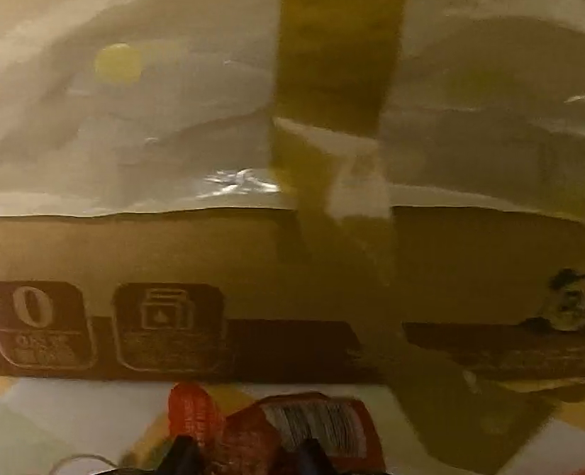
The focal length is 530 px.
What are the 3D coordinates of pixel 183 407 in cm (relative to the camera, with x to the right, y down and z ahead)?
(-3.3, 5.1, 15.2)

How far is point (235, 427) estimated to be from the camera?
0.14 meters

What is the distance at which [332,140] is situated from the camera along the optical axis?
0.463ft

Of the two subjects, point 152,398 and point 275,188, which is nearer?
point 275,188

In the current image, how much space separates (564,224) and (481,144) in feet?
0.15

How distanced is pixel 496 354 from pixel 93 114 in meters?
0.17

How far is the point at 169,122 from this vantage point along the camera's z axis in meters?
0.13

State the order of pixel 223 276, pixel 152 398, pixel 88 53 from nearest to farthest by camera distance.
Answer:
pixel 88 53 → pixel 223 276 → pixel 152 398

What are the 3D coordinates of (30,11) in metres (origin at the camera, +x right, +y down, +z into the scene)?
(-0.061, -0.057, 0.108)

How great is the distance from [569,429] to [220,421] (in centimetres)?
16.7

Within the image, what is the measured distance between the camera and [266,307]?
6.97 inches

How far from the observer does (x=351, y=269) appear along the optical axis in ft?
0.55

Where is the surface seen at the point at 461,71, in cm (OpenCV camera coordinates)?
(4.6, -4.6, 13.3)

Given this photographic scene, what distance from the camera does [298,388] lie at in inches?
8.07

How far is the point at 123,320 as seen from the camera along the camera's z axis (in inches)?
6.87

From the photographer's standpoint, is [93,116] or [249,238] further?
[249,238]

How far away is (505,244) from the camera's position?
0.17 metres

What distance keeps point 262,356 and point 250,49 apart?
4.49 inches

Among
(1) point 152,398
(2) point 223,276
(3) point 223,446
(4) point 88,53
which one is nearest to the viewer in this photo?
(4) point 88,53

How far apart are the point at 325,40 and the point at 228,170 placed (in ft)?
0.14

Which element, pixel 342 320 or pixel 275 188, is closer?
pixel 275 188

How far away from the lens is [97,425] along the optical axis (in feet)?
0.58

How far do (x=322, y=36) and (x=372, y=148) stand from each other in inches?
1.39
